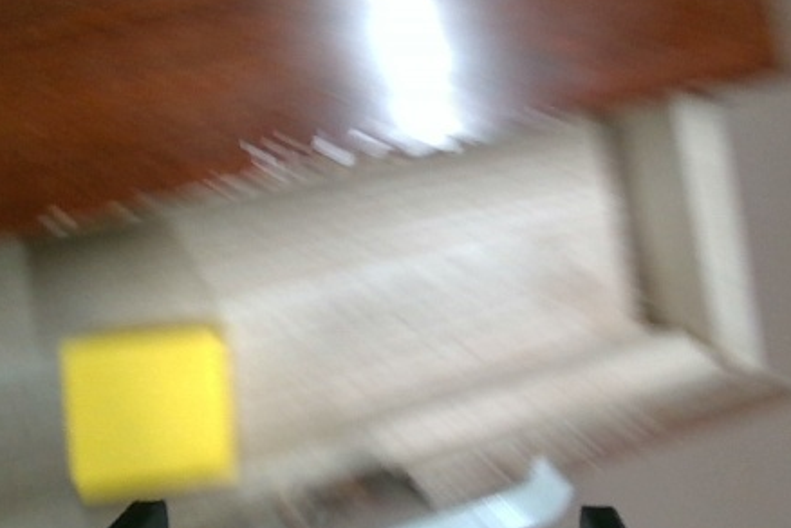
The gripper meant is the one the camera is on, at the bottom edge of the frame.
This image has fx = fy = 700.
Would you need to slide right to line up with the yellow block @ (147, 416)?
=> no
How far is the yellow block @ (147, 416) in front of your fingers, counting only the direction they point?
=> 77mm
